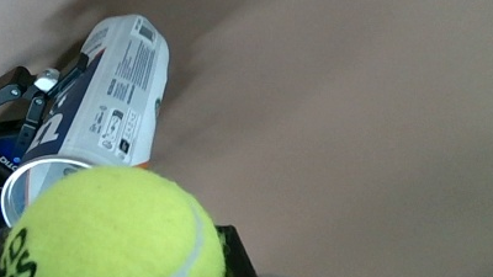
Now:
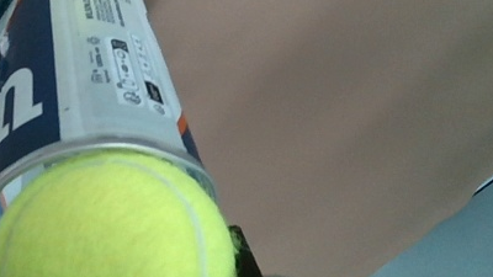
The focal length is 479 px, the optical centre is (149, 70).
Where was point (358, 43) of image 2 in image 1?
[354, 162]
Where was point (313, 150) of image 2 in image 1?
[303, 242]
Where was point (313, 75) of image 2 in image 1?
[310, 177]
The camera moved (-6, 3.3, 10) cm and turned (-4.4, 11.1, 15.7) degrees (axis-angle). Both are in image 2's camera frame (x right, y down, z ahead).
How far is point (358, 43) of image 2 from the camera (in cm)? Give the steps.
Match in image 1: (354, 162)
Lens distortion: small
With the camera's turn undone = (354, 162) rotated by (4.4, -11.1, -15.7) degrees = (262, 78)
Disparity in x = 262 − 358 = -96 px
Pixels from centre = 262 − 149 = 113 px
Depth = (focal length × move right − pixels from centre × move ahead) ÷ disparity = (479 × (-6) − 113 × 10) ÷ (-96) = (-2874 − 1130) ÷ (-96) = -4004 ÷ (-96) = 41.7 cm
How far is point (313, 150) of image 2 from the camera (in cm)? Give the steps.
Match in image 1: (303, 242)
Lens distortion: small
With the camera's turn undone = (303, 242) rotated by (4.4, -11.1, -15.7) degrees = (237, 162)
Disparity in x = 237 − 313 = -76 px
Pixels from centre = 237 − 149 = 88 px
Depth = (focal length × move right − pixels from centre × move ahead) ÷ disparity = (479 × (-6) − 88 × 10) ÷ (-76) = (-2874 − 880) ÷ (-76) = -3754 ÷ (-76) = 49.4 cm
